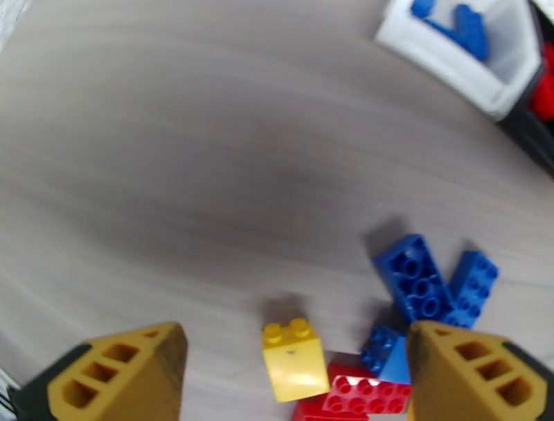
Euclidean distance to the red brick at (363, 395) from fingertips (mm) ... 105
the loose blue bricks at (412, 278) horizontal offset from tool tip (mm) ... 72 right
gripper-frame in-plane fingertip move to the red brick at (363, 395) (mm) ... 44 right; 94 down
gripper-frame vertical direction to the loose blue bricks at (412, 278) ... down
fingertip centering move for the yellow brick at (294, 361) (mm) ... 0 left; 54 down
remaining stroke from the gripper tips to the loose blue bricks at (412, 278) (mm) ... 63
